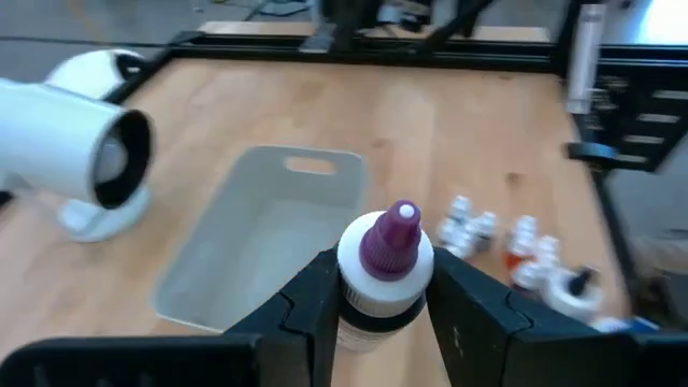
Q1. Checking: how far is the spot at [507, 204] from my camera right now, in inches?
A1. Approximately 15.6 inches.

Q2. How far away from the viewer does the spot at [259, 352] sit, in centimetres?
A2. Approximately 3.8 centimetres.

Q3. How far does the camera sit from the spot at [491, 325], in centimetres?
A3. Approximately 6.5 centimetres.

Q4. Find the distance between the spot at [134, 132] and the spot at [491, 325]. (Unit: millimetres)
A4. Approximately 427 millimetres.

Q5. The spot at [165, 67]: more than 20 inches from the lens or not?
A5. Yes.

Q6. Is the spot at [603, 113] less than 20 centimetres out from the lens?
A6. No.

